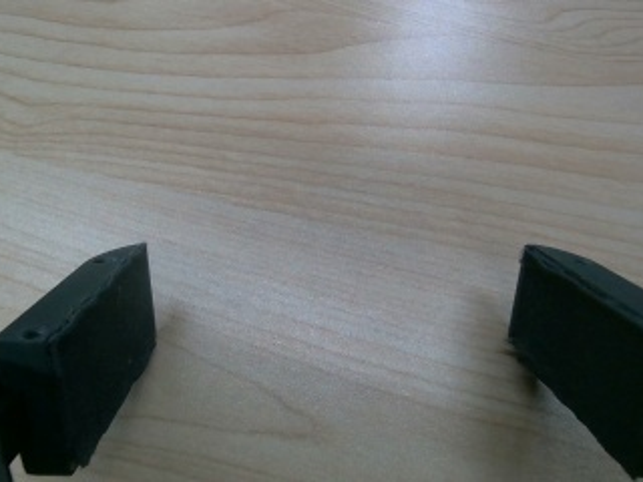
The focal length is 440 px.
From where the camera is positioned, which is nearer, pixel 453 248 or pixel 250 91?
pixel 453 248

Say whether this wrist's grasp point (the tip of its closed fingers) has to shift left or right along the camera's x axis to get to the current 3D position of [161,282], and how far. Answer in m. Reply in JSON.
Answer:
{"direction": "left", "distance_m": 0.041}

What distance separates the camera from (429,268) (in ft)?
0.361

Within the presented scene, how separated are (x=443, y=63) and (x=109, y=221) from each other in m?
0.115

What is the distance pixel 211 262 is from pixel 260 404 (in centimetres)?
3.6

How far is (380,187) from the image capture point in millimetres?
121

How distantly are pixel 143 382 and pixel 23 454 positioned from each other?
0.119 ft

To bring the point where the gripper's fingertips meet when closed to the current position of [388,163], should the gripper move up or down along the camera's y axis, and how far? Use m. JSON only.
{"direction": "up", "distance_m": 0.028}

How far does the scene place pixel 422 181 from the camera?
0.123 m

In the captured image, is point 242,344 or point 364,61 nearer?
point 242,344

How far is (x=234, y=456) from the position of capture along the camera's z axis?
0.088m

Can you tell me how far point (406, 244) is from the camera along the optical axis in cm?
11.3

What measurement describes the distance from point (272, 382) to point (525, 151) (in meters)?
0.096

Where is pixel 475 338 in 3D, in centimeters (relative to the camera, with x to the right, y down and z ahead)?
(3.5, 2.2, 10.2)

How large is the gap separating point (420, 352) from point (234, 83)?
3.86 inches

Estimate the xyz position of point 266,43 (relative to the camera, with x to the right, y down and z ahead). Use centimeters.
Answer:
(-1.9, -6.7, 14.7)

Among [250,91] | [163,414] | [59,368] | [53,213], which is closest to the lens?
[59,368]

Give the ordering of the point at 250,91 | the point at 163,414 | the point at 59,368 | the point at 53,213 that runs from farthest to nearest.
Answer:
the point at 250,91 > the point at 53,213 > the point at 163,414 > the point at 59,368

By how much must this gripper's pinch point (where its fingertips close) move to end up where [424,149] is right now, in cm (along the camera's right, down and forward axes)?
(2.7, -3.3, 1.5)

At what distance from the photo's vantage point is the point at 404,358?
3.90 inches

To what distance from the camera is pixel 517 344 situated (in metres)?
0.099

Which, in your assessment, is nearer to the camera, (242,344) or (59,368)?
(59,368)

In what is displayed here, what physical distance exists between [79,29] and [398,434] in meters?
0.162

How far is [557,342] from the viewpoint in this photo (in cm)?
7.8

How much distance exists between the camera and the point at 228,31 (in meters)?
0.149

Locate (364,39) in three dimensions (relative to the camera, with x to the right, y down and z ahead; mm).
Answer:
(15, -69, 150)

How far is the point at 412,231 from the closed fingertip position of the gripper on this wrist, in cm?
2.3
